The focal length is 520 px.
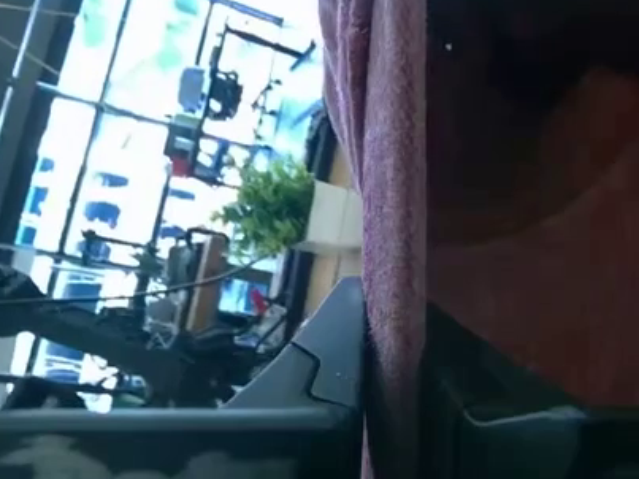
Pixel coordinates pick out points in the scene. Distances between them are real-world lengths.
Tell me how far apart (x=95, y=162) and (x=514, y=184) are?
12.920ft

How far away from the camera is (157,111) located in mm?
3713

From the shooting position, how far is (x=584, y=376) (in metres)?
0.154

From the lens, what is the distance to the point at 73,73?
3623 mm

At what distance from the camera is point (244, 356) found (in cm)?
69.2

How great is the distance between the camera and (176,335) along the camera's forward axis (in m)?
0.656

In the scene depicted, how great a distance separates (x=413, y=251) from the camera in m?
0.077

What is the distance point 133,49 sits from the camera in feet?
12.010

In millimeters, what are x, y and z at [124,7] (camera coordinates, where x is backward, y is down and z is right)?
(-3602, -1644, -1377)

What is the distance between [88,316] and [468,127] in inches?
24.67

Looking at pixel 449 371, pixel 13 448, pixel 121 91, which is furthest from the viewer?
pixel 121 91

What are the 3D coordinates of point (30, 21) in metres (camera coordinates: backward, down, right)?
(-3.546, -1.514, -1.999)

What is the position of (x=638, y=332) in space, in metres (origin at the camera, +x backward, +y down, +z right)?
(-0.155, 0.028, 0.098)

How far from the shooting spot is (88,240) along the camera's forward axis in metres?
3.713

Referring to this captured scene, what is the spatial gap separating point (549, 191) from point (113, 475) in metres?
0.150

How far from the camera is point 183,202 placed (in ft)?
11.706

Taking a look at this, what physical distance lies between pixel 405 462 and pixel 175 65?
3.983 meters

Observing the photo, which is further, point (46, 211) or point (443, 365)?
point (46, 211)

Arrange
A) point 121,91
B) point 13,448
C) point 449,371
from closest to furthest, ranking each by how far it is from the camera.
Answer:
point 13,448 → point 449,371 → point 121,91

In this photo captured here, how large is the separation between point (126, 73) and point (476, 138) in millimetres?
3968

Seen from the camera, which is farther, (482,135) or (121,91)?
(121,91)

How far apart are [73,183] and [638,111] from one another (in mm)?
4006

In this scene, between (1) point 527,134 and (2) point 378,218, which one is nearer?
(2) point 378,218
